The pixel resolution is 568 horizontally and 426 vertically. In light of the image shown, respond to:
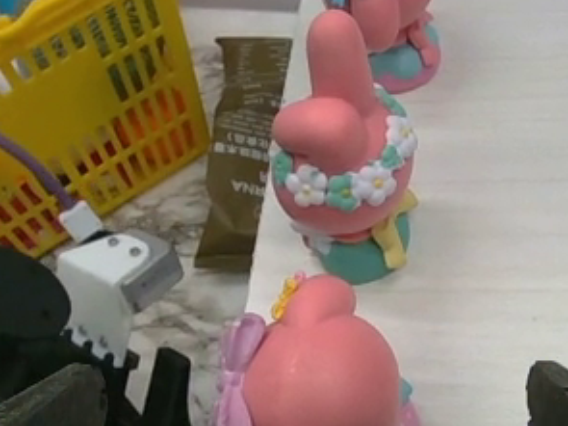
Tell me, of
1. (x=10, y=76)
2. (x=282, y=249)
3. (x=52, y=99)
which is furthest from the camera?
(x=52, y=99)

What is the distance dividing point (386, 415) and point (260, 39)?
24.80 inches

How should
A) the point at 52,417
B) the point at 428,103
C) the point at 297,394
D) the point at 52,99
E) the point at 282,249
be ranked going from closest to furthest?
the point at 52,417 < the point at 297,394 < the point at 282,249 < the point at 428,103 < the point at 52,99

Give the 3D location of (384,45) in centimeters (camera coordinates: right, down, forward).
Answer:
(3.3, -5.4, 25.0)

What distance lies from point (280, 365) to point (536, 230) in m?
0.110

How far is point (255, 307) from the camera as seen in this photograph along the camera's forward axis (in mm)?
238

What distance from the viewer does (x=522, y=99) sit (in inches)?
10.45

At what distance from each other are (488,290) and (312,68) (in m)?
0.085

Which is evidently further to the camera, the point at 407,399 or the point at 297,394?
the point at 407,399

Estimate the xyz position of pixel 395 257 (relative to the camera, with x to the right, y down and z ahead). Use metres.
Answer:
(0.034, 0.014, 0.228)

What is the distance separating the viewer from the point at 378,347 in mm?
168

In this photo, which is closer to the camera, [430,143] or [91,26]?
[430,143]

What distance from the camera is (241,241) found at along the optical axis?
63.9cm

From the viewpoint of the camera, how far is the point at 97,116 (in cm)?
65.3

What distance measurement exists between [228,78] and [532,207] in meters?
0.524

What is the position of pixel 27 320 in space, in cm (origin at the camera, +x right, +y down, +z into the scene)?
(-11.2, 4.8, 33.7)

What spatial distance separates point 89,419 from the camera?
0.462 feet

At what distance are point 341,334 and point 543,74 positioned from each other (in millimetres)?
153

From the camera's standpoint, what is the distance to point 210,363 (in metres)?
0.627

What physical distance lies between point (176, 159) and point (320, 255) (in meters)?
0.526

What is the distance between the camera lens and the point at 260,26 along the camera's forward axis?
2.871ft

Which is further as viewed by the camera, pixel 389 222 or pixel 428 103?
pixel 428 103

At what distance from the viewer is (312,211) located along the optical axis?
0.668 feet
